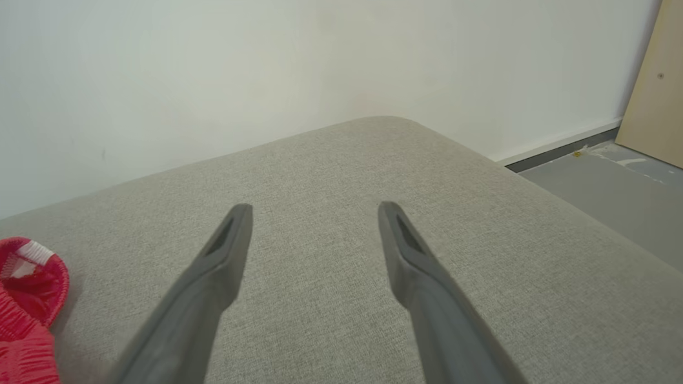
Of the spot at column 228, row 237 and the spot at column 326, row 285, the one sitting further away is the spot at column 326, row 285.
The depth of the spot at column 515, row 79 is 70.2 centimetres.
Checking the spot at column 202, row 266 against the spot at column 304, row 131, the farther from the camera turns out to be the spot at column 304, row 131.
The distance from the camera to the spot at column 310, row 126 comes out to 60.0 centimetres.
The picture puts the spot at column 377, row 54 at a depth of 58.1 centimetres.
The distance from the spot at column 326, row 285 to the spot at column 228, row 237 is 13.0 centimetres.
